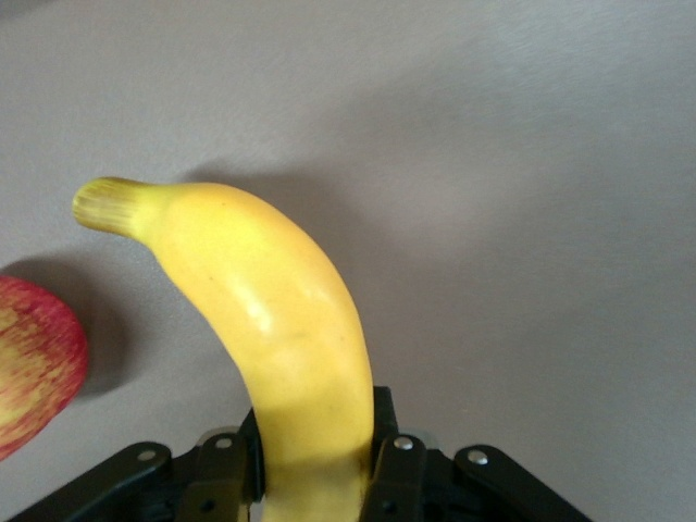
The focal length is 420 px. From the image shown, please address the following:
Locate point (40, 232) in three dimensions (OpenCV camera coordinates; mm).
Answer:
(-132, -14, 177)

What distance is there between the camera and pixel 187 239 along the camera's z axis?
0.12m

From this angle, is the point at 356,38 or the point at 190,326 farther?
the point at 190,326

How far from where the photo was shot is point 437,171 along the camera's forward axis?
0.17 meters

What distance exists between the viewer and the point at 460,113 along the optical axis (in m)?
0.17

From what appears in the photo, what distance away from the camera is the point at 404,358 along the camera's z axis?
18.7 centimetres

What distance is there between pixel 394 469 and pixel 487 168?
120 millimetres

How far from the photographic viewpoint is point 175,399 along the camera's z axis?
19.2 cm

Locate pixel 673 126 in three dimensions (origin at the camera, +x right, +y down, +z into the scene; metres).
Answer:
(0.127, -0.055, 0.165)

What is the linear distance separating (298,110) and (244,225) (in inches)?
2.73

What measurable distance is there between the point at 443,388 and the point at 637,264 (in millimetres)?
98

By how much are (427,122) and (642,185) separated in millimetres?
91

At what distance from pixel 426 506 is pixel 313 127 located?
13.5cm

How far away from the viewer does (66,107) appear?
0.546 ft

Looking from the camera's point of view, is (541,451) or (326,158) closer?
(326,158)

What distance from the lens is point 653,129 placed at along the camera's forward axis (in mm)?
166

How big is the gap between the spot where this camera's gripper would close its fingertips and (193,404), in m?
0.07

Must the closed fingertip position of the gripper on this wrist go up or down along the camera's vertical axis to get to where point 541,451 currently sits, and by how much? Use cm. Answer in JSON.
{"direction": "down", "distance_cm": 2.5}

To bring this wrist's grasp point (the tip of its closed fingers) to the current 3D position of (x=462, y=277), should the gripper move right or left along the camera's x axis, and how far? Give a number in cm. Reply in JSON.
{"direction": "right", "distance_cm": 5.8}

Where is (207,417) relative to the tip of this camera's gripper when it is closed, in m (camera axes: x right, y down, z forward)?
(-0.056, 0.008, 0.030)

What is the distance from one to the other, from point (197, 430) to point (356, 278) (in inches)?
4.09

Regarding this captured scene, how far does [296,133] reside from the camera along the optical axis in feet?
0.55

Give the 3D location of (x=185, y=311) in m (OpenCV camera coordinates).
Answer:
(-0.072, 0.020, 0.184)

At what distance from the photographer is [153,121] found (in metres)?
0.17

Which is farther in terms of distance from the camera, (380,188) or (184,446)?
(184,446)
